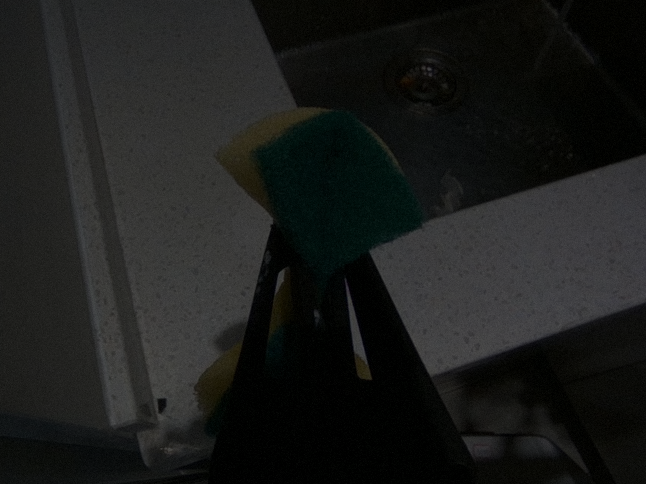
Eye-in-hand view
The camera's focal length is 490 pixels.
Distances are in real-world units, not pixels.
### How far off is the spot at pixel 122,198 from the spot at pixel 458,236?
Around 19.1 centimetres

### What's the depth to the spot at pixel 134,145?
Around 28.7 centimetres

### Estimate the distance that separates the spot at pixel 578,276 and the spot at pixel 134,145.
Around 26.4 centimetres

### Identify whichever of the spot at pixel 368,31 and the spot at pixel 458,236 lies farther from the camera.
The spot at pixel 368,31

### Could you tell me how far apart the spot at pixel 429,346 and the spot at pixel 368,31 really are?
Around 49.0 centimetres

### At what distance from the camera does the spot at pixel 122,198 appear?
Around 27.2 centimetres

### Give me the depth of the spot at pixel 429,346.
Around 25.2 centimetres

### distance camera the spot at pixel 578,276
Around 28.5 centimetres

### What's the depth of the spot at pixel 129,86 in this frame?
Around 30.7 centimetres

